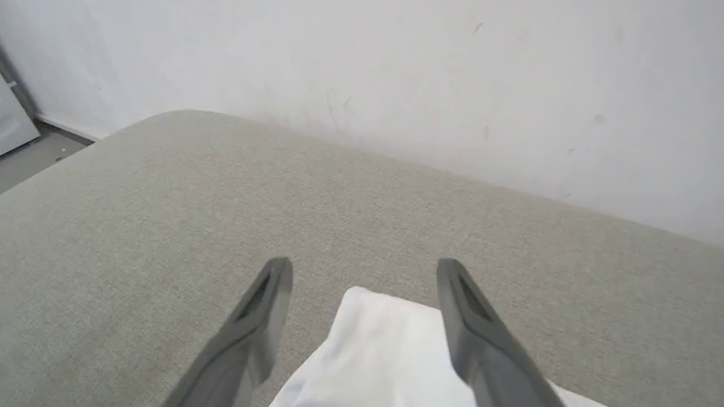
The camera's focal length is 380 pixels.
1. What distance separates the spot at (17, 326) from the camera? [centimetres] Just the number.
31.8
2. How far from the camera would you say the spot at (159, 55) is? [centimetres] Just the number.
87.2
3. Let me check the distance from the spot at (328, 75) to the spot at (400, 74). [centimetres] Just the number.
13.2
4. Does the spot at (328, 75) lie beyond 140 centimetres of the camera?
no
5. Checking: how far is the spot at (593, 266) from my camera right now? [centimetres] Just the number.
28.6
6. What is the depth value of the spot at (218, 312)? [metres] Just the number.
0.302
